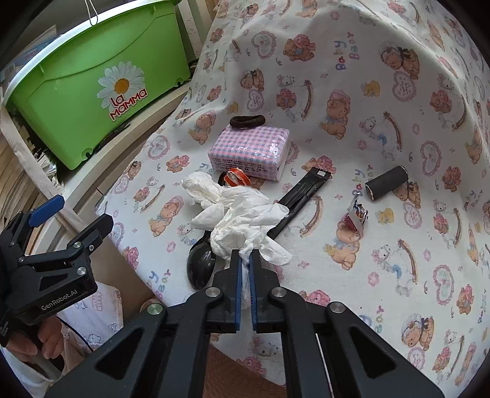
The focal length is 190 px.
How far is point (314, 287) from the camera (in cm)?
11.6
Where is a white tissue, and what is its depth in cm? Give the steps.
Position in the image: (240, 216)
Edge pixels: (211, 245), (277, 203)
Apparent size = sqrt((277 - 211)**2 + (245 - 203)**2) = 78 px
True size ~ 5.6 cm
Depth = focal length * true size / apparent size = 190 * 5.6 / 78 = 13.6 cm
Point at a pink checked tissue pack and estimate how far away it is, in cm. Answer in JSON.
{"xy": [259, 149], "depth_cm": 16.5}
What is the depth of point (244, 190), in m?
0.143
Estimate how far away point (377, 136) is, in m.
0.139
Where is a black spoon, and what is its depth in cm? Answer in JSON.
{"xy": [201, 260], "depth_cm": 13.0}
